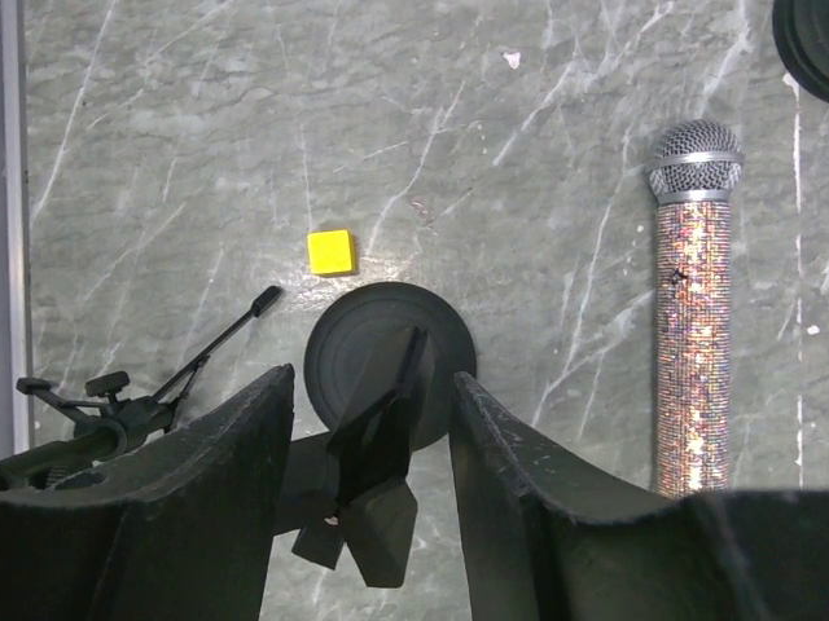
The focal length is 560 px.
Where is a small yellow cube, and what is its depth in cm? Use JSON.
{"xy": [332, 255], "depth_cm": 34.0}
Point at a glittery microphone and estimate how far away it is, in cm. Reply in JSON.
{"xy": [694, 168], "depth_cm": 30.9}
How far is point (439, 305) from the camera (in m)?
0.35
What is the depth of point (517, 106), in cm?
35.9
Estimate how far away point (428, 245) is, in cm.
36.3
